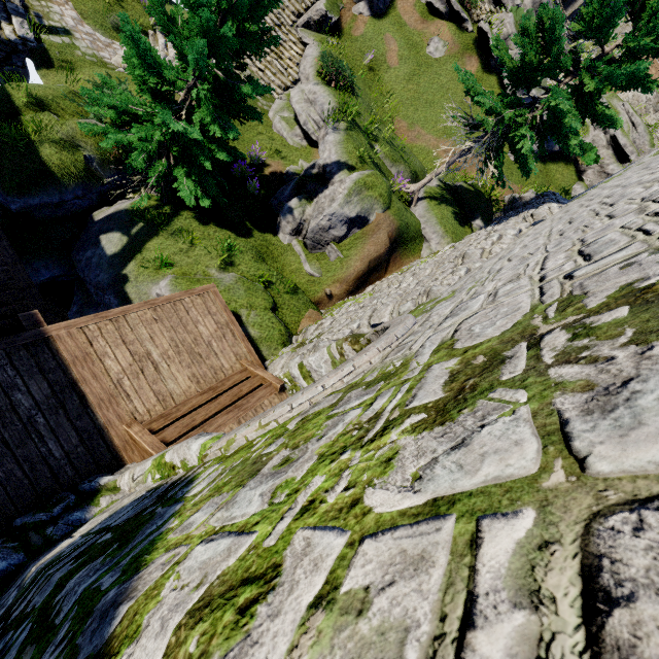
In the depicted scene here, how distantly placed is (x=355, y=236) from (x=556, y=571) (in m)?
10.9

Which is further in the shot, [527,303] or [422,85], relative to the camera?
[422,85]

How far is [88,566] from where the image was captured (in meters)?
2.00

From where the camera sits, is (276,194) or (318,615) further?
(276,194)

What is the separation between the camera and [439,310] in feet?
13.3

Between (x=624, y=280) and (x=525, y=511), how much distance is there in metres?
1.37

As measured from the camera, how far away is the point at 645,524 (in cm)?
48

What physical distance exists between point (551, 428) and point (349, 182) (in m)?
10.5

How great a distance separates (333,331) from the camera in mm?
7836

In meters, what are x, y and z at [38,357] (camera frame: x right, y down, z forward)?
(-4.31, 0.42, 4.89)

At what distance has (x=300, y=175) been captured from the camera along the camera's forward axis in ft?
39.6

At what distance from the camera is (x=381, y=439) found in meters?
1.31

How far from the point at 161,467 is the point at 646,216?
499 cm

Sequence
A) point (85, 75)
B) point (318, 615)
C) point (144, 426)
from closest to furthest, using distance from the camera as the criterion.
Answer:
point (318, 615)
point (144, 426)
point (85, 75)

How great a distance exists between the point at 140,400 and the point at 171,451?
250 centimetres

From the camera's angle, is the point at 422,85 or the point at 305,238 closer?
the point at 305,238

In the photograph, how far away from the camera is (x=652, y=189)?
11.5 ft

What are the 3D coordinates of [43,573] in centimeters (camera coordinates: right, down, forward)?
(-225, 191, 259)

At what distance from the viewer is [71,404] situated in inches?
194

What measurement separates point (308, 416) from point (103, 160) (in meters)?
11.2

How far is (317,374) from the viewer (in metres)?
6.38

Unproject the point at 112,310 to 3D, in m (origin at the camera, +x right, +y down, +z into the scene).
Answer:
(-3.83, -0.34, 5.83)

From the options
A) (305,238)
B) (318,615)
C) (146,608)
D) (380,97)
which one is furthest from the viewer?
(380,97)
